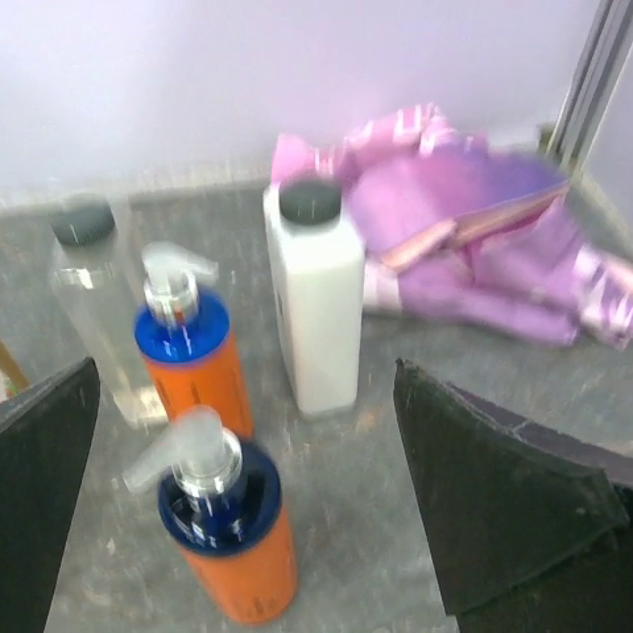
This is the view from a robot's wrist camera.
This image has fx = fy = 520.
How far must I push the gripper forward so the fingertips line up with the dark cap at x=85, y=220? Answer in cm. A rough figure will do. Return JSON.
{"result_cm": 15}
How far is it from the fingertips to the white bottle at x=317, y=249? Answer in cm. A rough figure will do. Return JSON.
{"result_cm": 15}
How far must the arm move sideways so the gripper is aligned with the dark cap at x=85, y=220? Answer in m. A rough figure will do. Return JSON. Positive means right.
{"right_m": -0.09}
